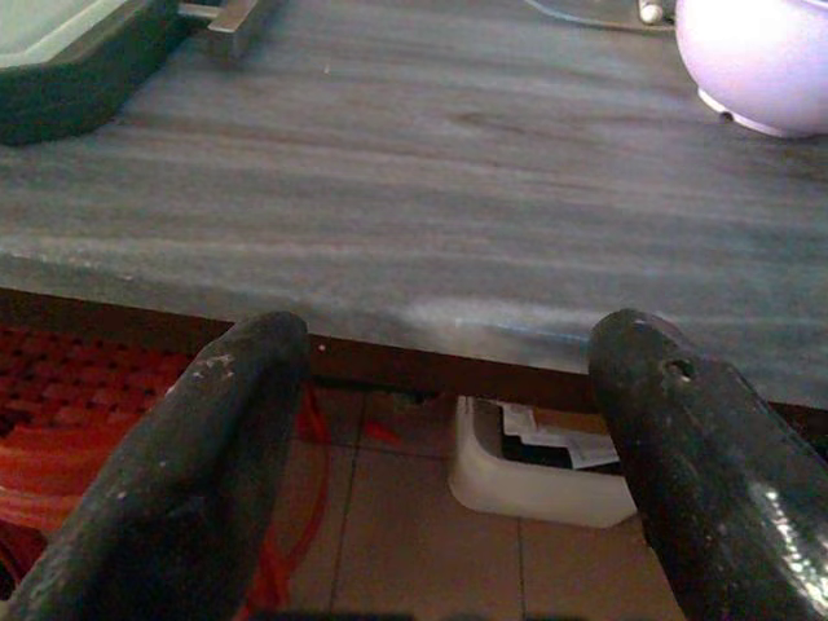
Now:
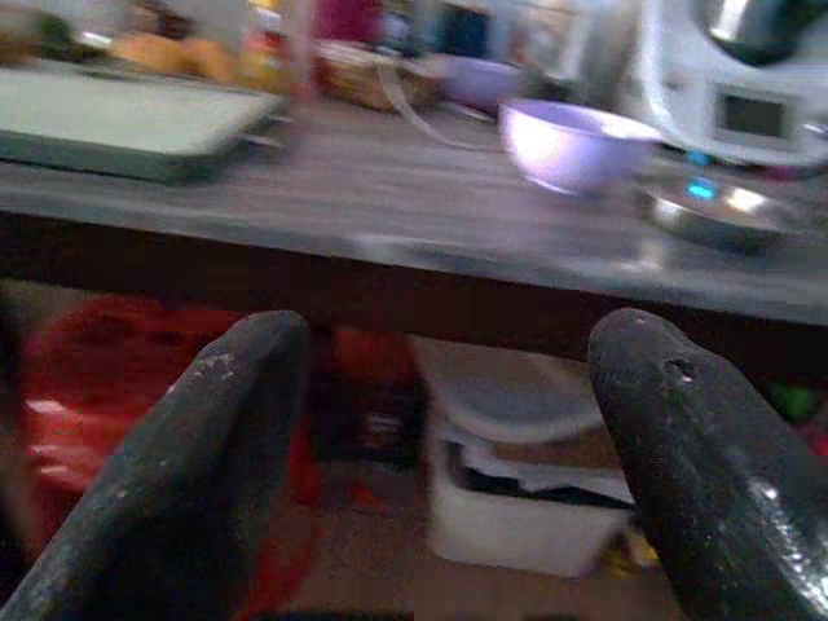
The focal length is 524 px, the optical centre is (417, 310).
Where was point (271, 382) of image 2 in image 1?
on the gripper
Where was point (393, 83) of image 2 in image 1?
out of view
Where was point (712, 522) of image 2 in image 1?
on the gripper
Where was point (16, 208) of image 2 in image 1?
out of view
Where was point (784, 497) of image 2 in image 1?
on the gripper
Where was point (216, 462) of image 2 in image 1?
on the gripper
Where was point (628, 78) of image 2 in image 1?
out of view
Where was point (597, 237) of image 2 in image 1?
out of view
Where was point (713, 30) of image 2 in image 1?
out of view
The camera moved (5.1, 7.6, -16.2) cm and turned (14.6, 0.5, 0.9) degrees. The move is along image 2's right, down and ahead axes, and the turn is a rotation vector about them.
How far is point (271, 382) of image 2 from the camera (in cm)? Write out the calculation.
In image 1: it moves with the camera, so can't triangulate
Depth ≈ 7.6 cm
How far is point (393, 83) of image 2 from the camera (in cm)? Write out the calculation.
In image 1: out of view, so can't triangulate
Depth ≈ 64.5 cm
